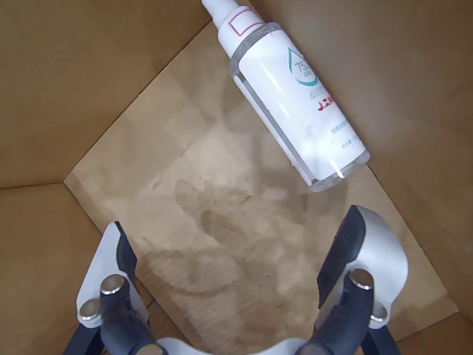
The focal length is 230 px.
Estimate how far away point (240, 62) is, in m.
0.12
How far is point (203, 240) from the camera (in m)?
0.19
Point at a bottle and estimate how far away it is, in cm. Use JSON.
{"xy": [272, 74], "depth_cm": 12.3}
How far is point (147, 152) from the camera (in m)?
0.19
